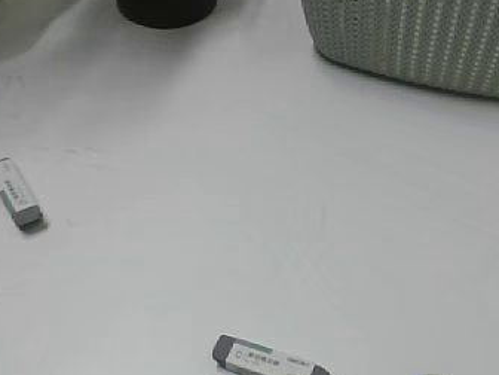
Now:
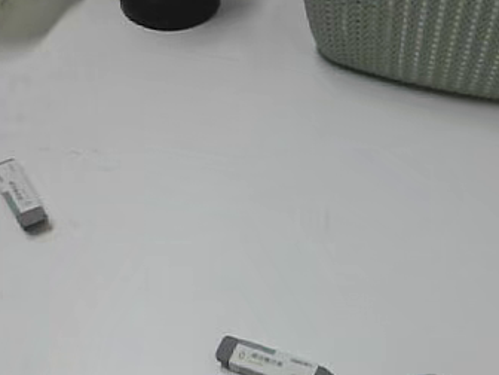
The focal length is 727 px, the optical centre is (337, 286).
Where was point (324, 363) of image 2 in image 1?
[321, 363]
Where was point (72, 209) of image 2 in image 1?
[67, 207]
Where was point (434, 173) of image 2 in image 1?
[432, 171]
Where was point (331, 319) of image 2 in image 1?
[329, 318]
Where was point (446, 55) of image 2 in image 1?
[444, 53]
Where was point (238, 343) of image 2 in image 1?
[234, 342]
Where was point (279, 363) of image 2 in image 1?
[276, 363]
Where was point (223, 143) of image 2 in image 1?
[220, 142]
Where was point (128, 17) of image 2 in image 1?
[125, 15]
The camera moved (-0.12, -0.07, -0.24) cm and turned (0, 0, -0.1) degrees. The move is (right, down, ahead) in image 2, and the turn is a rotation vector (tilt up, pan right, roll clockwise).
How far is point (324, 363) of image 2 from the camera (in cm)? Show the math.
In image 1: (321, 363)
Lens distortion: small
With the camera's turn undone = (321, 363) rotated by (0, 0, 0.1) degrees = (321, 363)
Shift in x = 321 − 324 = -3 px, too small to triangulate
Depth by eye ≈ 37.4 cm
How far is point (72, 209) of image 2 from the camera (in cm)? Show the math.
In image 1: (67, 207)
Lens distortion: small
With the camera's turn undone = (67, 207) rotated by (0, 0, 0.1) degrees = (67, 207)
Shift in x = 67 − 72 = -5 px, too small to triangulate
Depth by eye ≈ 42.6 cm
